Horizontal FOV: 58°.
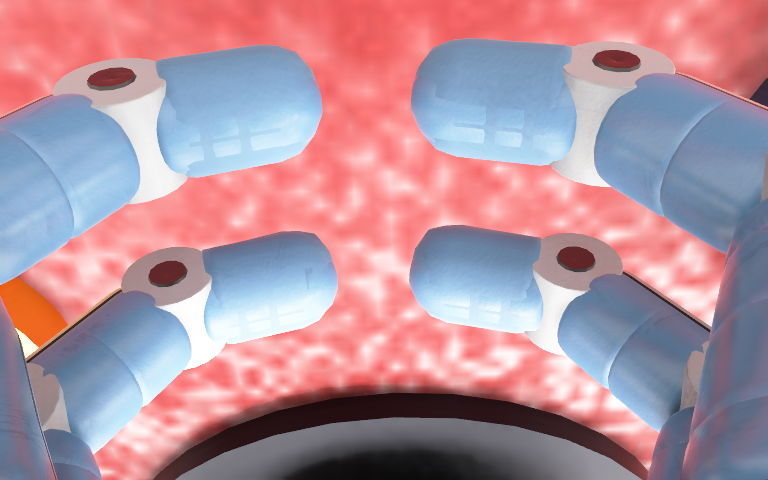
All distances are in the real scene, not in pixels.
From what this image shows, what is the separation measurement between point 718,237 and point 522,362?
0.144 meters

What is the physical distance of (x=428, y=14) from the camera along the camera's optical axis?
0.501ft

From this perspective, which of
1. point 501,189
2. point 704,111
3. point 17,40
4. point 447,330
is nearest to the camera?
point 704,111

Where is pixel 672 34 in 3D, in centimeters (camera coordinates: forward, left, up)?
(15.7, -6.5, 4.7)

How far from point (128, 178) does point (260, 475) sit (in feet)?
0.561

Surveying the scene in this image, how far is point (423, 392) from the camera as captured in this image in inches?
9.12

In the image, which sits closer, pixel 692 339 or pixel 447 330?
pixel 692 339

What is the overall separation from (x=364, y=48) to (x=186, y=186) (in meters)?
0.060

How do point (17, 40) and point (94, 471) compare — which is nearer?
point (94, 471)

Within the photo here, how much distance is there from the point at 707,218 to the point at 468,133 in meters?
0.035

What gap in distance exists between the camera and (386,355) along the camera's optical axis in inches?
8.67

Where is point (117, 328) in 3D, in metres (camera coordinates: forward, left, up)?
(0.111, 0.043, -0.014)

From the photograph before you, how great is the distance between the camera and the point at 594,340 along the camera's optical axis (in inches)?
4.43

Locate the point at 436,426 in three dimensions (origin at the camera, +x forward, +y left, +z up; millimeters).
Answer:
(225, -17, -61)

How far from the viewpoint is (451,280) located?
12.3 cm

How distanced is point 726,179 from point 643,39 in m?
0.087

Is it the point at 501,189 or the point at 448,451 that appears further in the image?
the point at 448,451

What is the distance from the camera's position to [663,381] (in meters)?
0.104

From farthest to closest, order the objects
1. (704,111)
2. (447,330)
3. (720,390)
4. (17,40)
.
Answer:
(447,330) → (17,40) → (704,111) → (720,390)

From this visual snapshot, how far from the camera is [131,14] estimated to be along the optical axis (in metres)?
0.151

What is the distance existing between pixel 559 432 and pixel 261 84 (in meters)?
0.176

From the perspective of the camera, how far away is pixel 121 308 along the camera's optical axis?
0.374 ft

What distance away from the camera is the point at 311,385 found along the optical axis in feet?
0.749
